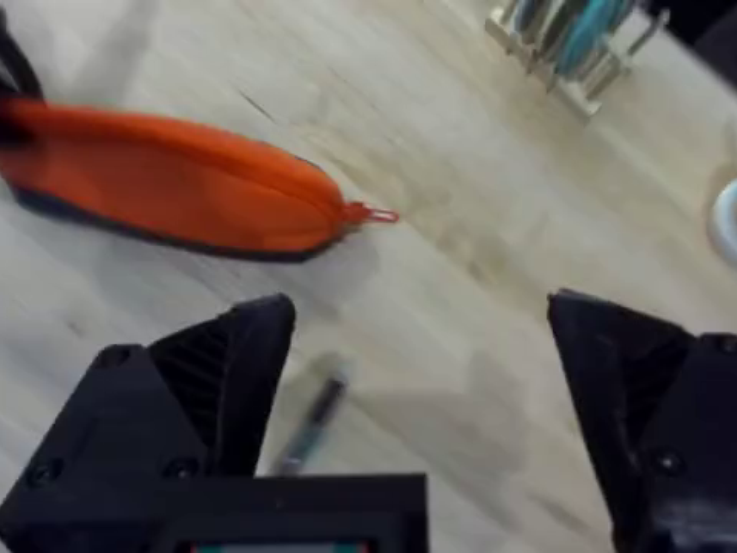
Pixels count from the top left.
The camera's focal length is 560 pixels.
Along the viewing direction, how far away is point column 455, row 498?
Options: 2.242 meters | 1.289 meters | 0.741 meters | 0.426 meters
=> 0.426 meters
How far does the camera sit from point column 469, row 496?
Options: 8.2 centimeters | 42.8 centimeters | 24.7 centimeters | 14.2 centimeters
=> 42.8 centimeters
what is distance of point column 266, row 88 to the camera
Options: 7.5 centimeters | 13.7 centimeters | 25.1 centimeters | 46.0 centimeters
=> 46.0 centimeters
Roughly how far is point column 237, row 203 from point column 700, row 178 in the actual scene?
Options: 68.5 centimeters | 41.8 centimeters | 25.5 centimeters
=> 41.8 centimeters
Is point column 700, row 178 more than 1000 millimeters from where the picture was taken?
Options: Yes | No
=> No
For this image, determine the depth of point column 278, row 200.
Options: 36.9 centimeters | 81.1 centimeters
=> 36.9 centimeters
